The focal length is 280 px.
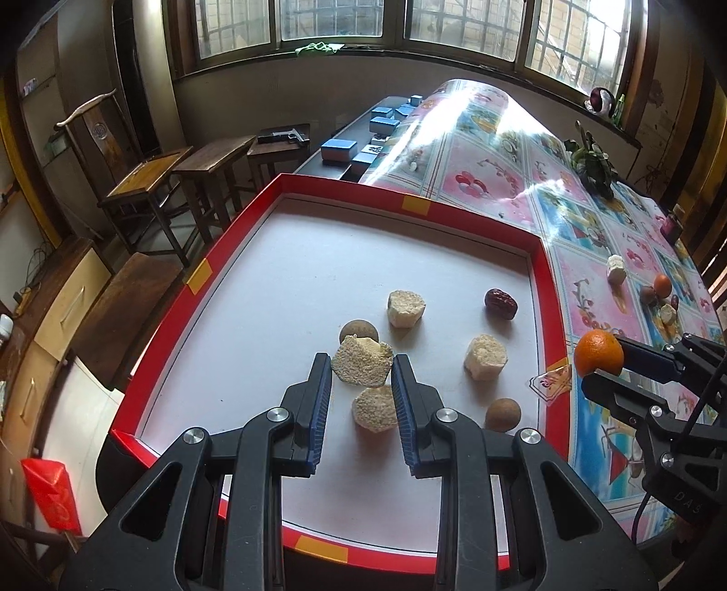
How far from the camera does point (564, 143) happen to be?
0.43 m

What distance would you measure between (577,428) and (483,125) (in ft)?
1.46

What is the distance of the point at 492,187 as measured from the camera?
32.0 centimetres

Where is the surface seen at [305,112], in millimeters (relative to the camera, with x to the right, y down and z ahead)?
(-289, -969, 1216)

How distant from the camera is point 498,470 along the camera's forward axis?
0.06 metres

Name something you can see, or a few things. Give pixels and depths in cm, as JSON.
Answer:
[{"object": "date", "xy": [501, 303], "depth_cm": 18.9}]

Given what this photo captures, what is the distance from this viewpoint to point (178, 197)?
1320 mm

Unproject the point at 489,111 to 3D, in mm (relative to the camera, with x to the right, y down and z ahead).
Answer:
(239, -345, 395)

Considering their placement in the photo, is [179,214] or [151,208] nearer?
[151,208]

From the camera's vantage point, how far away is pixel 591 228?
300 mm

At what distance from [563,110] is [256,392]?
5.065 ft

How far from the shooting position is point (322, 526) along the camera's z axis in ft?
0.37

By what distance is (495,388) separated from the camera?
0.540ft

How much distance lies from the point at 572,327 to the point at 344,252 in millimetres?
218

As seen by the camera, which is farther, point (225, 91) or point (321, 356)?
point (225, 91)

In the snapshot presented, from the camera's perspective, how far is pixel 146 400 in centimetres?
13.1

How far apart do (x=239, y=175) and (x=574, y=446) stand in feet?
5.84
